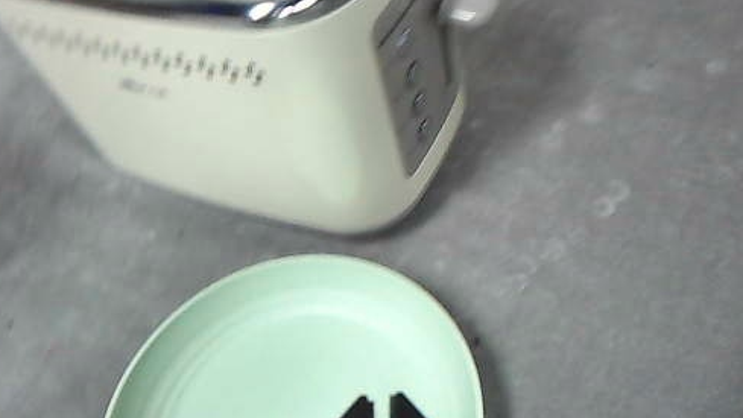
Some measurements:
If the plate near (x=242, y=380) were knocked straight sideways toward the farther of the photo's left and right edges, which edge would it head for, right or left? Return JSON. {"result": "right"}
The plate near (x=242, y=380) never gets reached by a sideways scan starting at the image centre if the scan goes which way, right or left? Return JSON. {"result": "right"}
